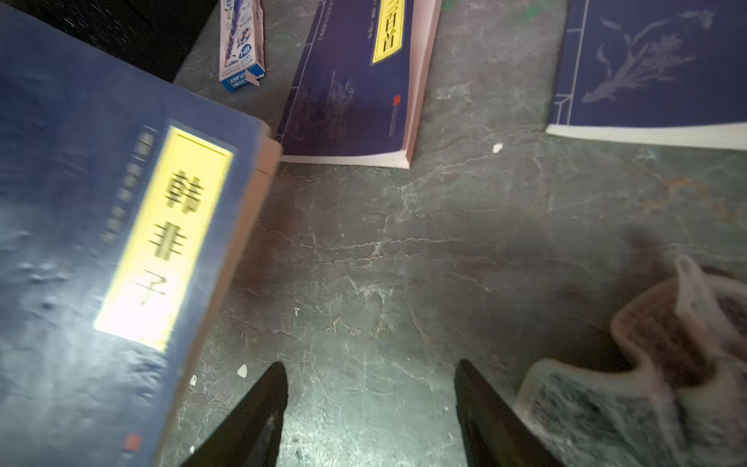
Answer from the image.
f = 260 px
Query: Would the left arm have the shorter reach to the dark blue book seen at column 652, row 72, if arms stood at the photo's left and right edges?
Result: no
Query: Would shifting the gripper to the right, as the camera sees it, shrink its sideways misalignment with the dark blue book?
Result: yes
